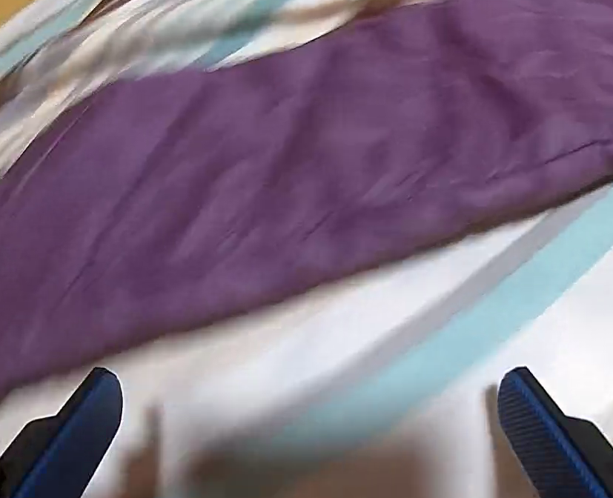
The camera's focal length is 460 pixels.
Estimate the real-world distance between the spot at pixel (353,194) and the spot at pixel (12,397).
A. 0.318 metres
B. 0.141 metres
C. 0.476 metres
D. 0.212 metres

D

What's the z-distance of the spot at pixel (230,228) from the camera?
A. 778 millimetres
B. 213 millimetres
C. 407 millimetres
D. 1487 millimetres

B

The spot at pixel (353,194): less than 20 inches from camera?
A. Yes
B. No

A

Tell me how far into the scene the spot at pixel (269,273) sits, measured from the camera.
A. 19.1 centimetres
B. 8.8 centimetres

A

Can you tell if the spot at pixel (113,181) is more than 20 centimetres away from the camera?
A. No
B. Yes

B

